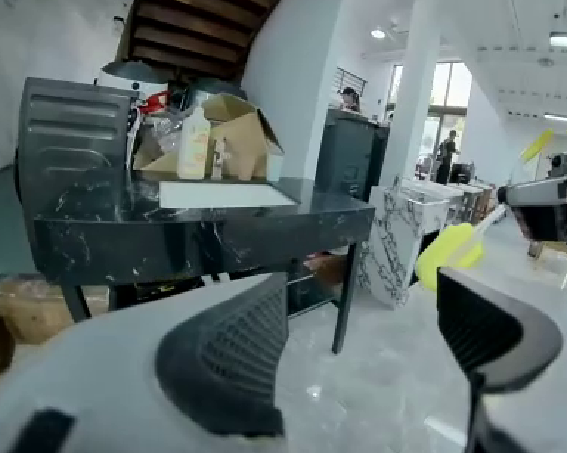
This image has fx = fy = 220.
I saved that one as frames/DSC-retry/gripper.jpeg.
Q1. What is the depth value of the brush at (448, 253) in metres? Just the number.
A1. 0.22

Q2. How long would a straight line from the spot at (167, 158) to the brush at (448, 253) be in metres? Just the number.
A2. 0.99

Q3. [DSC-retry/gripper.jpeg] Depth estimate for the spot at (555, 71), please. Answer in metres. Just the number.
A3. 1.07

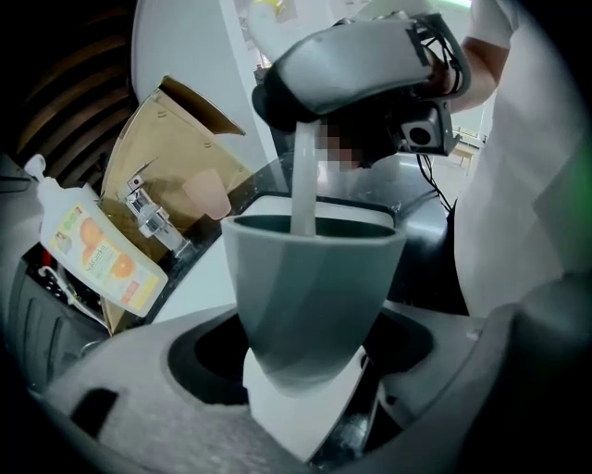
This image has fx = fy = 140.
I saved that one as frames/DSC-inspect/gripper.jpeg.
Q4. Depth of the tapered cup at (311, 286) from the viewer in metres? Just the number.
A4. 0.05

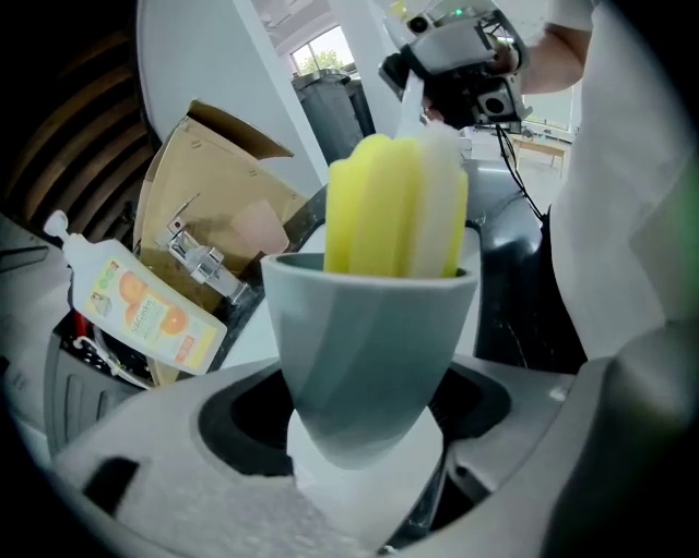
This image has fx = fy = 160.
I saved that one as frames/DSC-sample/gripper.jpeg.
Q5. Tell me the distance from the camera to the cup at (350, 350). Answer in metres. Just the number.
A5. 0.05

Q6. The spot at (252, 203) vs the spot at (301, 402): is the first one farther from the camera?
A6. yes

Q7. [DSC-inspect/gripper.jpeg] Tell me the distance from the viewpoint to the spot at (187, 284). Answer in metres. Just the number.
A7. 0.21

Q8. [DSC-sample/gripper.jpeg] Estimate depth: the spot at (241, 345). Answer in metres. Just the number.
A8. 0.22

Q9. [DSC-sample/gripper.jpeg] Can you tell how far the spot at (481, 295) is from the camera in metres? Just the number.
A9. 0.15

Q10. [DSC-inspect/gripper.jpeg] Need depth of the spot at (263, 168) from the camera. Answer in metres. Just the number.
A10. 0.45

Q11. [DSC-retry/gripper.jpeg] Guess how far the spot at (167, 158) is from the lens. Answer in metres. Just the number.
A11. 0.89

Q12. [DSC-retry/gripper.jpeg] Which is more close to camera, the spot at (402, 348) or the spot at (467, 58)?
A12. spot at (402, 348)

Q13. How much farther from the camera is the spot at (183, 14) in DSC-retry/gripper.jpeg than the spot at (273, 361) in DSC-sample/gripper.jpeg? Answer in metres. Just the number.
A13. 1.58

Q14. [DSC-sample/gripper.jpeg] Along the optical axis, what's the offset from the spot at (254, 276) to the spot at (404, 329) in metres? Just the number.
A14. -0.25

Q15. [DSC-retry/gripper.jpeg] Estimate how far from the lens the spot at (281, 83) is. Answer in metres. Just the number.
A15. 1.71

